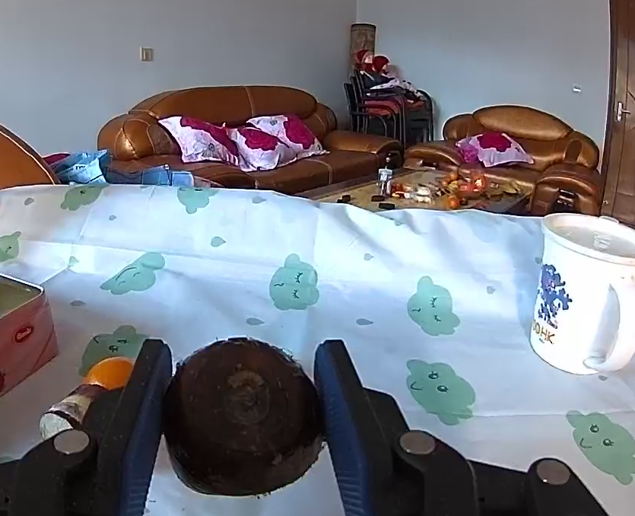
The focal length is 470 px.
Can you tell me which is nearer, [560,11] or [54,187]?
[54,187]

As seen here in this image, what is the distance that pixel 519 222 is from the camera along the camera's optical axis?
432mm

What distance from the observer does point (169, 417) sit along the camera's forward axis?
0.100 metres

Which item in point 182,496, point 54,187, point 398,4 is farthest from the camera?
point 398,4

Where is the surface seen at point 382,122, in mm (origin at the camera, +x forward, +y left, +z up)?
(3997, -596, 1186)

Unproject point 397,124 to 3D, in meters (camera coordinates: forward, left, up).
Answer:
(3.937, -0.722, 1.148)

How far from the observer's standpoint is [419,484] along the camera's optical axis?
0.241 feet

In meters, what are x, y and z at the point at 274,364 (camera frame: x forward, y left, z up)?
(0.110, 0.010, -0.026)

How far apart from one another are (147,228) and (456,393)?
324mm

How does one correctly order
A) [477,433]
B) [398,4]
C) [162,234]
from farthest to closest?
[398,4], [162,234], [477,433]

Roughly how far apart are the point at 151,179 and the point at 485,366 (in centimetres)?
151.0

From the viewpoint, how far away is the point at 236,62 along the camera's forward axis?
331.6cm

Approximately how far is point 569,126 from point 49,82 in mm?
3749

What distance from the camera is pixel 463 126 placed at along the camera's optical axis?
3735mm

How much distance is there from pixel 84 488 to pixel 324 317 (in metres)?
0.309

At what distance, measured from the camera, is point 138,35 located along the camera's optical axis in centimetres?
261.2

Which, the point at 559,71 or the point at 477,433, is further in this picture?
the point at 559,71

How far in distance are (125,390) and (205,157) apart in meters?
2.462

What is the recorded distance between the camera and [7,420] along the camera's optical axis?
0.214 m

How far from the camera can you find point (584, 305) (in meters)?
0.283

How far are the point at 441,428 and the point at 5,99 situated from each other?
2.701 meters

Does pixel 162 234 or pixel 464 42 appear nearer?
pixel 162 234

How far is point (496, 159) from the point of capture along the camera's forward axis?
3158 millimetres
